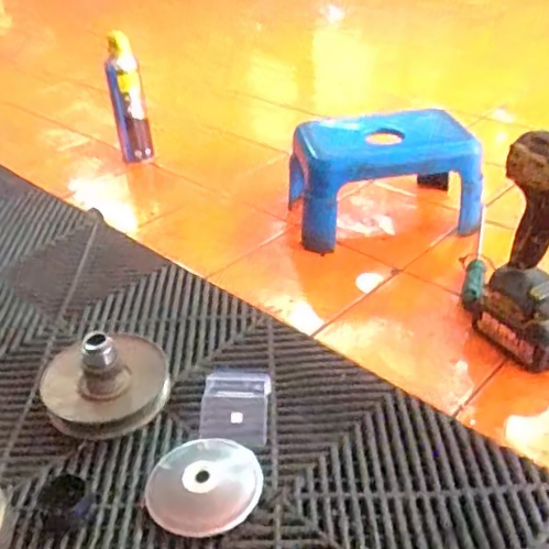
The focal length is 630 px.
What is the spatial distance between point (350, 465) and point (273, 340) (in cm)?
20.4

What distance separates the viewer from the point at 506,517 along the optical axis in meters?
0.571

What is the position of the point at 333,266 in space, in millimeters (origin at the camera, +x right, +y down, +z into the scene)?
(89, -11, 936)

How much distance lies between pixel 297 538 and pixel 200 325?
0.335 metres

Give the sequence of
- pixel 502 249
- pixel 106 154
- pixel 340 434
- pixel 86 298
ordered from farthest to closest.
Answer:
pixel 106 154 > pixel 502 249 > pixel 86 298 > pixel 340 434

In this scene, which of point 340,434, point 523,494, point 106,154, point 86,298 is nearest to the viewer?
point 523,494

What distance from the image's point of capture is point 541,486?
0.592 metres

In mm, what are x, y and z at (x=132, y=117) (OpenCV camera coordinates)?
(-268, -297, 1180)

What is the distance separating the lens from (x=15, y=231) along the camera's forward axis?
107.2 cm

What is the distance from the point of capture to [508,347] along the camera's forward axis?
2.405 ft

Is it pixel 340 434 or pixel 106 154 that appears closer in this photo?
pixel 340 434

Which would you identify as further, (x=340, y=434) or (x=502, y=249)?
(x=502, y=249)

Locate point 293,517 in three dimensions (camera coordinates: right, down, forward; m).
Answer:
(0.017, 0.225, 0.579)

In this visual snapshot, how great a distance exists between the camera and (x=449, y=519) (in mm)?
577

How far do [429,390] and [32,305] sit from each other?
554 millimetres

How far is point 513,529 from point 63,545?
0.407m

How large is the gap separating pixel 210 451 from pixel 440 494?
0.227m

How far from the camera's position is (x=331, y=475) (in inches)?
24.46

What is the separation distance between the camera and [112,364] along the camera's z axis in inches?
27.60

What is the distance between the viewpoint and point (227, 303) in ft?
2.779

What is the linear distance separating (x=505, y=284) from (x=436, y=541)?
0.309 meters

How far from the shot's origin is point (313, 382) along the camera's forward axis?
73.0 centimetres
